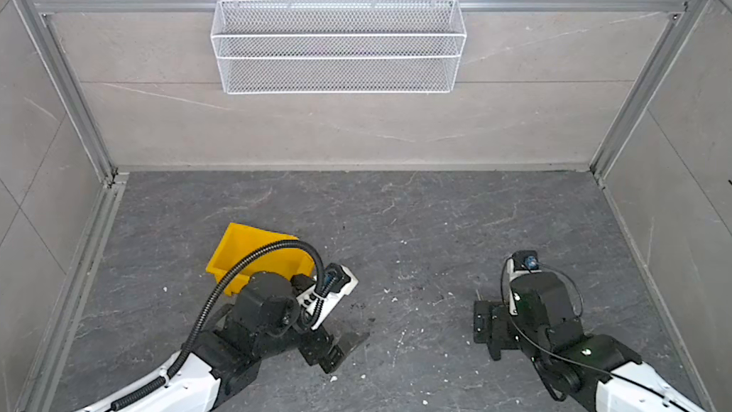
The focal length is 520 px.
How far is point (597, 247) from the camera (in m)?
1.10
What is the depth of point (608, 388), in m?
0.56
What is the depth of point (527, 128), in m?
1.19
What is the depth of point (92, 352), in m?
0.94
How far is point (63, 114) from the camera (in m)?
1.10
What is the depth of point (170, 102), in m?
1.12
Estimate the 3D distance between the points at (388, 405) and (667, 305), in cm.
63.5
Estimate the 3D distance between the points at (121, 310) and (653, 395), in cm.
86.9
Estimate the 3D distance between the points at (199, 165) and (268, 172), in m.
0.18
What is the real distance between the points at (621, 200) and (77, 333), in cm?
121.7
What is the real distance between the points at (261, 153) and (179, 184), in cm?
20.5
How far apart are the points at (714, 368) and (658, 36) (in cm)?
63.3
